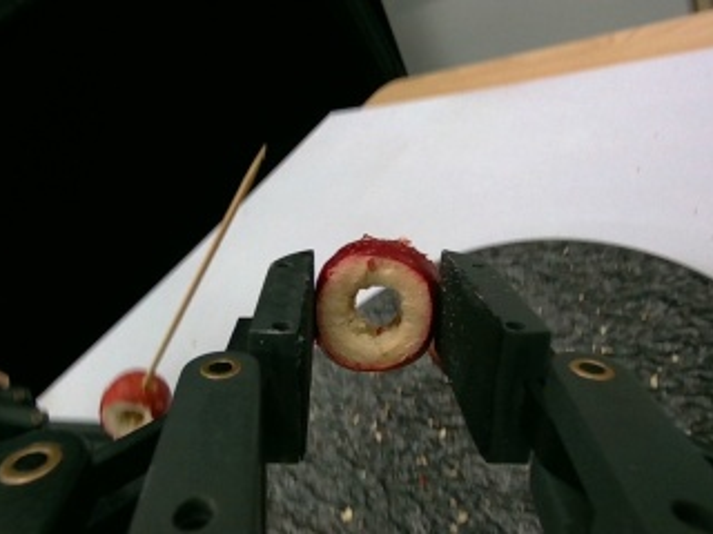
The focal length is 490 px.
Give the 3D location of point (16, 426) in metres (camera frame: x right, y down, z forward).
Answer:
(-0.173, 0.081, 0.238)

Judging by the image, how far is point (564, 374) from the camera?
0.227 ft

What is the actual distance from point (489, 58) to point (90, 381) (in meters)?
1.481

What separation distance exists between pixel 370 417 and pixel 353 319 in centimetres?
13.2

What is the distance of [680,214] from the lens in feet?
0.746

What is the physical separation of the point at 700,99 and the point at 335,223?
254 millimetres

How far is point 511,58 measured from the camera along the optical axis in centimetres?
48.1

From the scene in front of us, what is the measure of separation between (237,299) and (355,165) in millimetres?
174

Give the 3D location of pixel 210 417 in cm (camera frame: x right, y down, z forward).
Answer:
(-1.8, 1.9, 6.0)

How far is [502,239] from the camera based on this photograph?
28.1 cm

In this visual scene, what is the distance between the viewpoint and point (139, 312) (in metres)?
0.498

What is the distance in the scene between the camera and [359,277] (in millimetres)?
102

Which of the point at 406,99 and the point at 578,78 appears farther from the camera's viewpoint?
the point at 406,99

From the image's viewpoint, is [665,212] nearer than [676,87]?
Yes

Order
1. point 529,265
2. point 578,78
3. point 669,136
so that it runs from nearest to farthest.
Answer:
point 529,265
point 669,136
point 578,78

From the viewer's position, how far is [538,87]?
15.39 inches

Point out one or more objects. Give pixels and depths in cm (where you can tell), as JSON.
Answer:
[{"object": "cored red fruit ring", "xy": [357, 334]}, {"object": "plate", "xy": [622, 334], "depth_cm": 18.5}]

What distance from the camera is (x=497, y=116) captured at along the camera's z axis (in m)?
0.389
